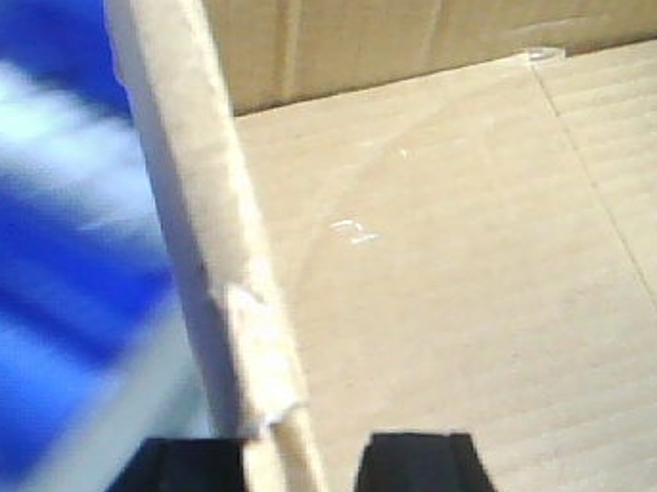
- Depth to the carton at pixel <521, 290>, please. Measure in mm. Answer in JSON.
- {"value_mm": 320}
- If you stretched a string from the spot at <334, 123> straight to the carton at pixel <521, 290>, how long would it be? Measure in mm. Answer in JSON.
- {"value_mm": 91}
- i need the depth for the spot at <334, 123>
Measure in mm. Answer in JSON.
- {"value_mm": 347}
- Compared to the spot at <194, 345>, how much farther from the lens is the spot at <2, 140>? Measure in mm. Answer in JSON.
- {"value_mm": 317}
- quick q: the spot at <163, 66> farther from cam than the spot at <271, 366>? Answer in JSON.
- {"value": true}
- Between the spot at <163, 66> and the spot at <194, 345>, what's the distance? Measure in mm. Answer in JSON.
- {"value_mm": 37}
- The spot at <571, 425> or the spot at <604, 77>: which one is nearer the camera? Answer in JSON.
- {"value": "spot at <571, 425>"}
